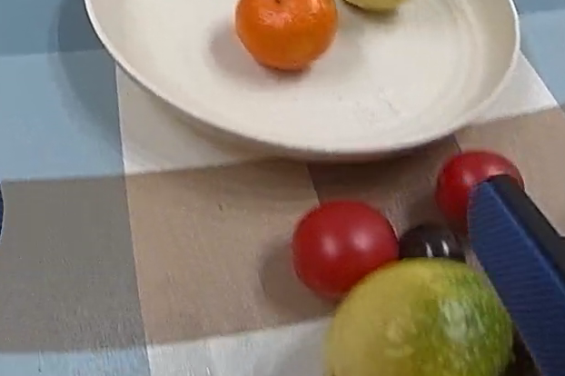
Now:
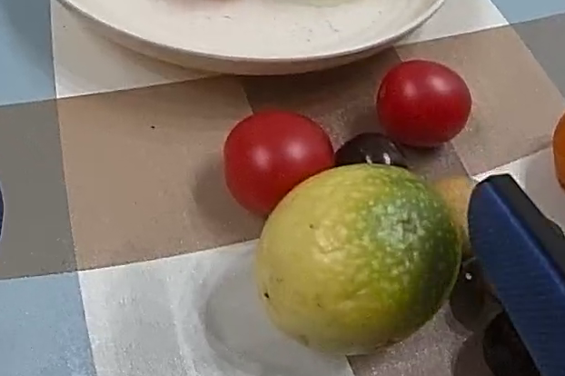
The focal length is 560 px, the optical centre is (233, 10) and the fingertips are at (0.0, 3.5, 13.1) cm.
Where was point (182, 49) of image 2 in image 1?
[252, 136]
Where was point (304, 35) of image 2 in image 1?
[367, 119]
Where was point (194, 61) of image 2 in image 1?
[263, 146]
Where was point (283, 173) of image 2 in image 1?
[350, 263]
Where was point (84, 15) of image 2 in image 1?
[154, 94]
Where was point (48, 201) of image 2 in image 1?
[119, 278]
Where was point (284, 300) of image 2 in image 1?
out of view
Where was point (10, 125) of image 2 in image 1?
[77, 198]
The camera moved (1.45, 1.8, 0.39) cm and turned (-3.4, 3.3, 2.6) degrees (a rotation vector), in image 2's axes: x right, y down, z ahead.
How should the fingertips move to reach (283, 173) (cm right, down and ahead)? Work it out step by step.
Same point in image 1: (350, 263)
Lens distortion: too large to triangulate
Estimated depth ≈ 14.6 cm
Right of the camera ≈ 1.4 cm
Down from the camera ≈ 4.4 cm
Offset = (right, down, depth) - fingertips = (1.4, 4.4, 14.6) - (0.0, 3.5, 13.1) = (1.4, 0.9, 1.5) cm
Between the fingers? maybe
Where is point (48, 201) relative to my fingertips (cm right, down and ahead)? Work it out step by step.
Same point in image 1: (119, 278)
Lens distortion: too large to triangulate
Estimated depth ≈ 15.8 cm
Right of the camera ≈ -5.7 cm
Down from the camera ≈ 5.8 cm
Offset = (right, down, depth) - fingertips = (-5.7, 5.8, 15.8) - (0.0, 3.5, 13.1) = (-5.7, 2.3, 2.7) cm
Between the fingers? no
